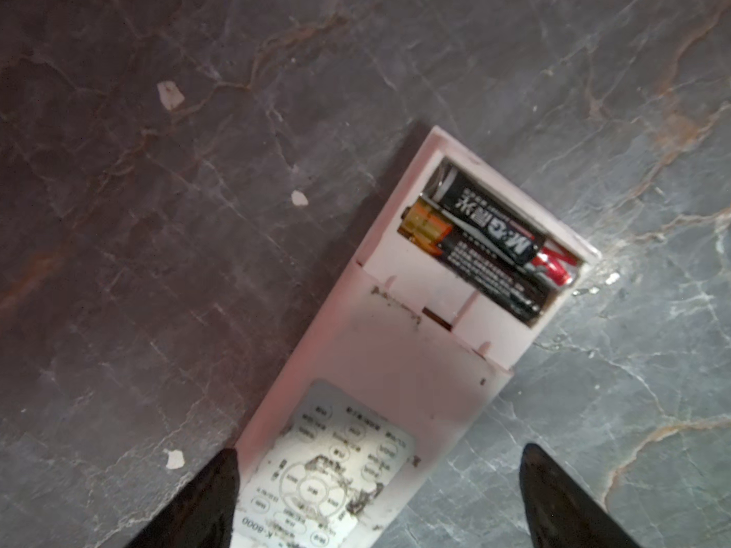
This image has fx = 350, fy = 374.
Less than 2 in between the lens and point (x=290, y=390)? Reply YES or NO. NO.
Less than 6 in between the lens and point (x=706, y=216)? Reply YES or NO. YES.
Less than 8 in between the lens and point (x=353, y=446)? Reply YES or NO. YES.
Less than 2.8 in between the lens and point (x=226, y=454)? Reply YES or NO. NO.
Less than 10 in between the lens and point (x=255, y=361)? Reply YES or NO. YES.
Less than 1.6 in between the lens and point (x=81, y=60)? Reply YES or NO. NO.
